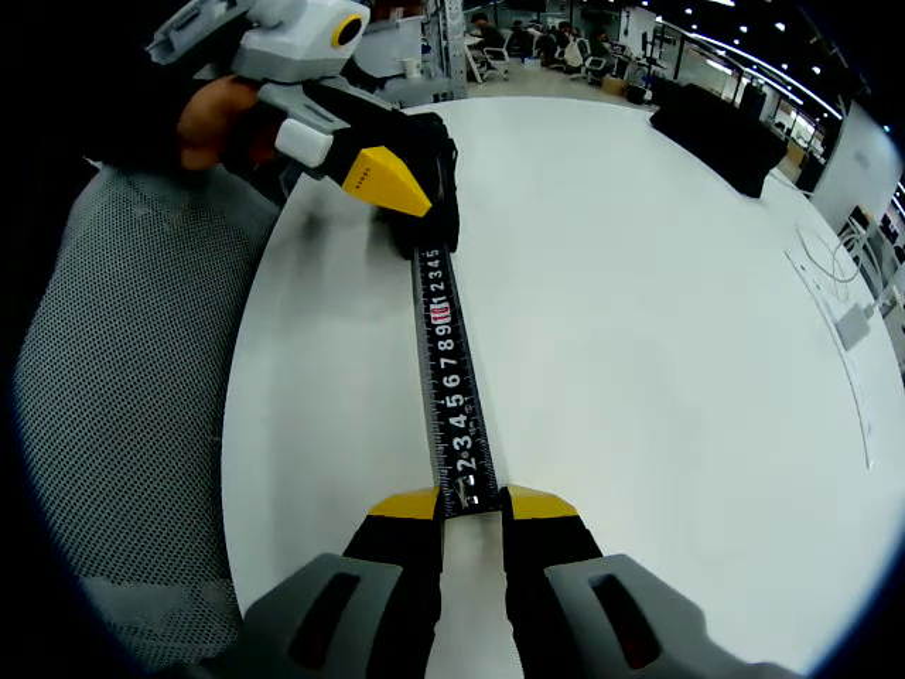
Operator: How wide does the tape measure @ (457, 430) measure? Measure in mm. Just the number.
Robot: 25
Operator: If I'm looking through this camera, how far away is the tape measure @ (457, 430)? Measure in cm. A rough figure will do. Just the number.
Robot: 13
